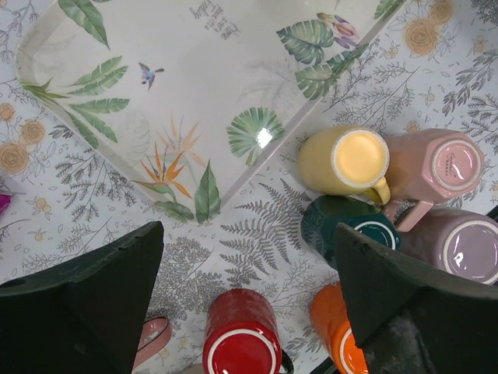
- State whether the teal mug at pixel (327, 212) appears left or right of the gripper.
- Right.
- How far from the tips of my gripper is the red mug at pixel (241, 343)? [inches]
- ~8.1 inches.
- If the gripper moves 6 inches in the direction it points, is it still short of the teal mug at pixel (327, 212), or not?
- No.
